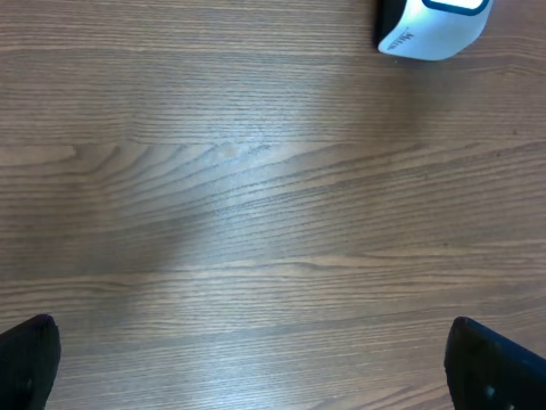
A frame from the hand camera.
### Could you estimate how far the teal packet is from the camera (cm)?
no teal packet in this image

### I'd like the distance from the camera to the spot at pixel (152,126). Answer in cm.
34.7 cm

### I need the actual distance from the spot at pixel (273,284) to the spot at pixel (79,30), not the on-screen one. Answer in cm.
30.7 cm

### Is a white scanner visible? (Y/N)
Y

